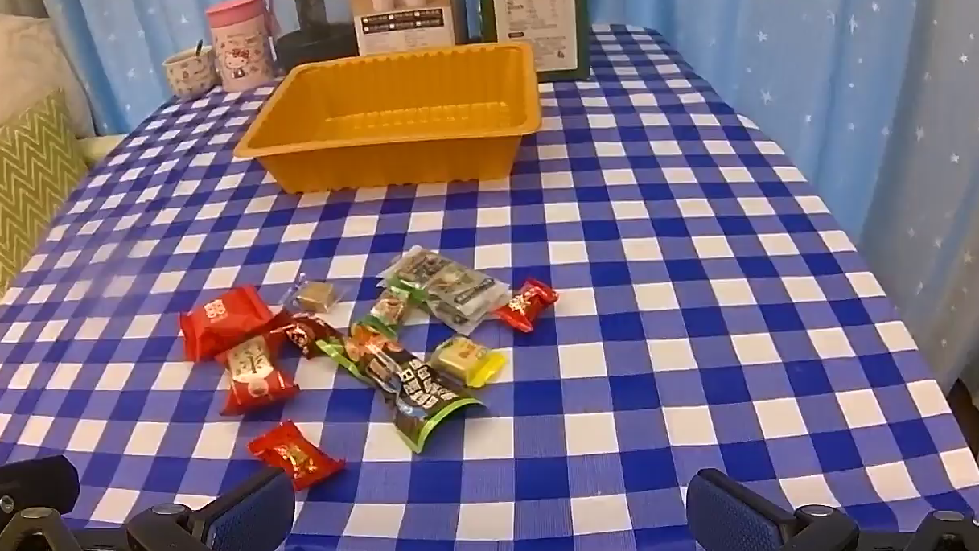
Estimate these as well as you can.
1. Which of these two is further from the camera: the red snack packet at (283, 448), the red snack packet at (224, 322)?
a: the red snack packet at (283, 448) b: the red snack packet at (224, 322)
b
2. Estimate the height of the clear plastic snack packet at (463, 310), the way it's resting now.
0.019 m.
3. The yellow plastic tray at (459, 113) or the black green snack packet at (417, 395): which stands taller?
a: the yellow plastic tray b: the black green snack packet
a
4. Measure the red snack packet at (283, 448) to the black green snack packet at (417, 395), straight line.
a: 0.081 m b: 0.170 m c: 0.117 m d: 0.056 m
a
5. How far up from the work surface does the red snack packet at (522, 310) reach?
0.017 m.
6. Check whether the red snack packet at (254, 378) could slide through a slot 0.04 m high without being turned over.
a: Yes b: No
a
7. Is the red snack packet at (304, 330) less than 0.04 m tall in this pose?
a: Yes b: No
a
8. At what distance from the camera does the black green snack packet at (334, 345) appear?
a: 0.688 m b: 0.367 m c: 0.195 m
b
